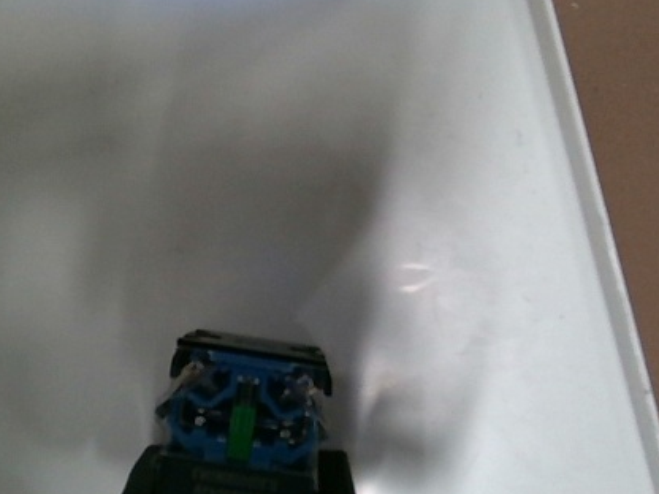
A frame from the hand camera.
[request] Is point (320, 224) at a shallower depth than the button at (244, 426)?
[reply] No
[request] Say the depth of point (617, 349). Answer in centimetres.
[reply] 17.4 centimetres
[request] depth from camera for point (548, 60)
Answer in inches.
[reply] 6.9 inches
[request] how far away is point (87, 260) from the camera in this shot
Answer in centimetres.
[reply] 15.6 centimetres
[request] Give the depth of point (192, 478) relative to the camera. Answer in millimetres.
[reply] 125 millimetres
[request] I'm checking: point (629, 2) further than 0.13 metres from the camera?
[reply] Yes
